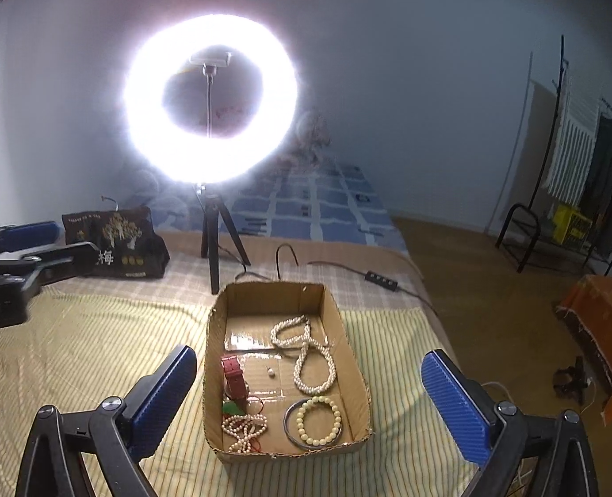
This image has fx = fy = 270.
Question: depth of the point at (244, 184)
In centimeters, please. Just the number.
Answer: 106.5

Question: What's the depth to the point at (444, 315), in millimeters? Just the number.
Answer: 1014

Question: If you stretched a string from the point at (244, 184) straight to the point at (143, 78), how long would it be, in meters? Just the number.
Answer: 0.760

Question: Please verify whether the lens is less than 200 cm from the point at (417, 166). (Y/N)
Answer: Y.

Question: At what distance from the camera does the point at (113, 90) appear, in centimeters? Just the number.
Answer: 66.0

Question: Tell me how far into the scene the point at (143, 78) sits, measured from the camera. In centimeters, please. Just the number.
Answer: 30.5

